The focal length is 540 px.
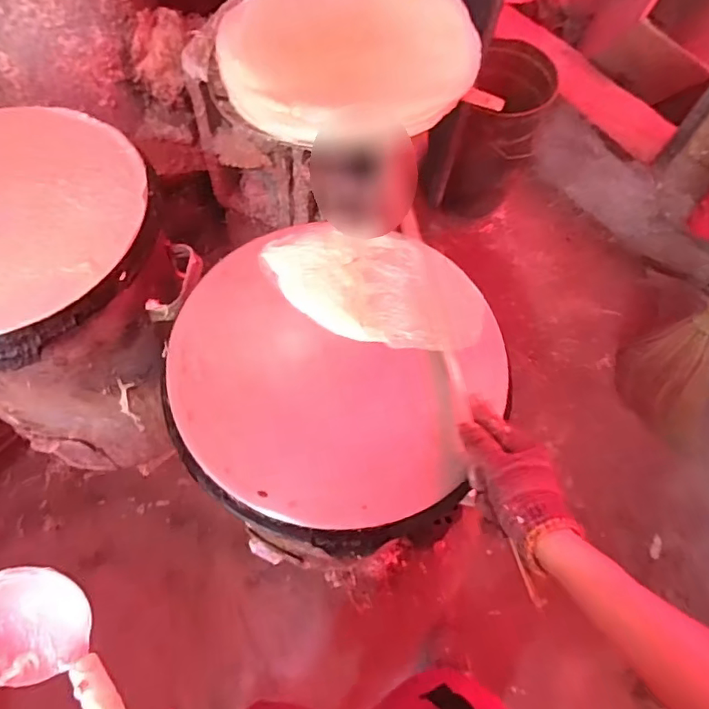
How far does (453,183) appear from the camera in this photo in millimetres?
1558

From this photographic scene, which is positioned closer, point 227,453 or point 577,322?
point 227,453

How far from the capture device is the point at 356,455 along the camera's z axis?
0.554 meters

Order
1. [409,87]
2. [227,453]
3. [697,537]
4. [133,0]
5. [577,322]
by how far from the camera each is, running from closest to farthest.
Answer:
1. [227,453]
2. [409,87]
3. [133,0]
4. [697,537]
5. [577,322]

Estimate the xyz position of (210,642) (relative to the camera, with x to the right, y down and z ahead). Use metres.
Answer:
(-0.310, 0.620, 1.172)

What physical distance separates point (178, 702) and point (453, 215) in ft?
4.684

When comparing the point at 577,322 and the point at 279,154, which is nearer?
the point at 279,154

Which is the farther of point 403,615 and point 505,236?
point 505,236

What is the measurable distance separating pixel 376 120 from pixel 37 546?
1.145m

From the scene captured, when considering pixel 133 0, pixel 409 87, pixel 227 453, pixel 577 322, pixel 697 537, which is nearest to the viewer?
pixel 227 453

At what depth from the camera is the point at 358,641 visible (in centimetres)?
118.1

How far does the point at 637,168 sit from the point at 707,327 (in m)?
0.508

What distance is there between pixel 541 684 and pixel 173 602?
2.660ft

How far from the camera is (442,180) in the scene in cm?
126.0

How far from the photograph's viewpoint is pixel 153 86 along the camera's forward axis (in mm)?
972

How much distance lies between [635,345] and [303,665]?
1.171m

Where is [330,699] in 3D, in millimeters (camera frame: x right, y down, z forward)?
(-50, 720, 1140)

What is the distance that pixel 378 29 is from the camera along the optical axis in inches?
31.66

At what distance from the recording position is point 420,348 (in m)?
0.600

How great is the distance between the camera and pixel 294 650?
117.1 centimetres

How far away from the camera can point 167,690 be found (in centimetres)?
114.5

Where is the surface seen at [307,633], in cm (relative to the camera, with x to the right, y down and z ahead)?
(-10.3, 60.6, 118.4)

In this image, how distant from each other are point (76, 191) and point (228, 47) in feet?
1.028
